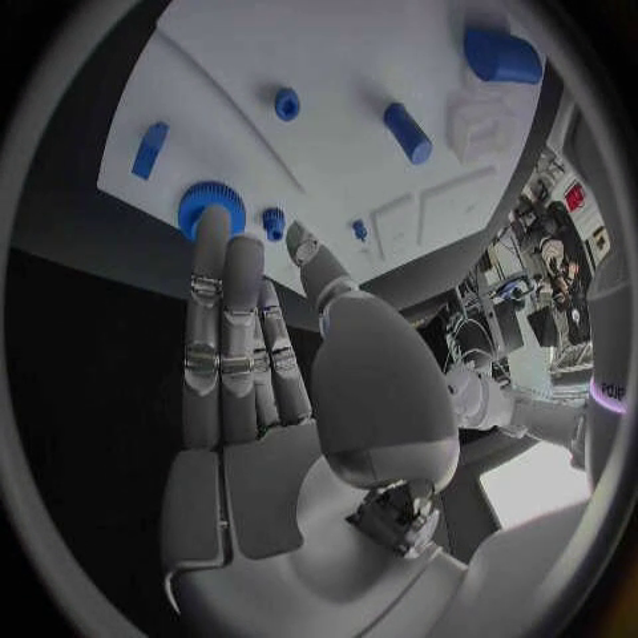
From where this photo was taken, how far away is the blue gear wheel seen at (200, 201)? Roughly is fine. Say it as you would aloud. -> One hundred eleven millimetres
If I'm looking through this camera, how far away is the small blue cog seen at (273, 219)? Roughly is fine. Say it as you would aloud. -> One hundred fifty-three millimetres
Tell me the distance between the camera and point (270, 254). Roughly is fine. Say it as you would aloud. -> Two hundred fifteen millimetres
How much farther into the scene does point (443, 241) lie than point (360, 144)? Roughly is fine. Say it as you would aloud. -> One hundred forty-seven millimetres
In this image, is point (307, 200) over 400 millimetres away from the camera? -> Nope
